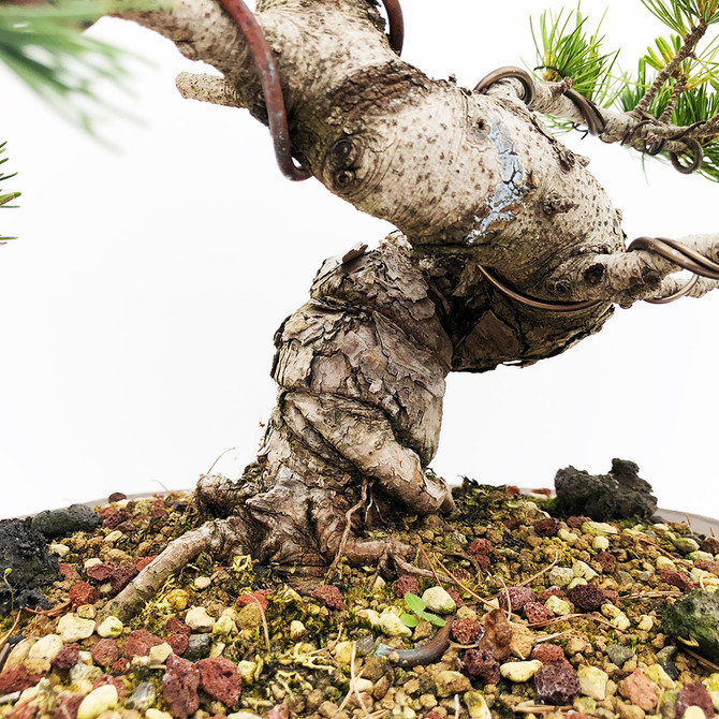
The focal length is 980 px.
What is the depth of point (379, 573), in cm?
24.6
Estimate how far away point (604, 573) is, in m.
0.256
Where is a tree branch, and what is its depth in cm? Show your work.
Location: (670, 69)
Opposite edges: (634, 115), (704, 24)
Size in pixels = sqrt((704 - 634)^2 + (115 - 24)^2) = 115 px
True size ≈ 3.2 cm
Depth = focal length * true size / size in pixels = 980 * 3.2 / 115 = 27.3 cm
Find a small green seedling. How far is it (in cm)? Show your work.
Location: (419, 612)
Opposite edges: (405, 603), (443, 626)
Size in pixels = sqrt((443 - 405)^2 + (626 - 603)^2) = 44 px
True size ≈ 1.0 cm
Depth = focal length * true size / size in pixels = 980 * 1.0 / 44 = 22.3 cm
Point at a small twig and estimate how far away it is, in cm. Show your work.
Location: (347, 530)
Opposite edges: (326, 583), (366, 478)
Size in pixels = sqrt((366 - 326)^2 + (583 - 478)^2) = 112 px
True size ≈ 2.8 cm
Depth = focal length * true size / size in pixels = 980 * 2.8 / 112 = 24.5 cm
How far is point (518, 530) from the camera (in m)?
0.276
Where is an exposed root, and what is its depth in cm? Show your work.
Location: (176, 560)
Opposite edges: (103, 613), (240, 521)
Size in pixels = sqrt((240 - 103)^2 + (613 - 521)^2) = 165 px
True size ≈ 4.1 cm
Depth = focal length * true size / size in pixels = 980 * 4.1 / 165 = 24.4 cm
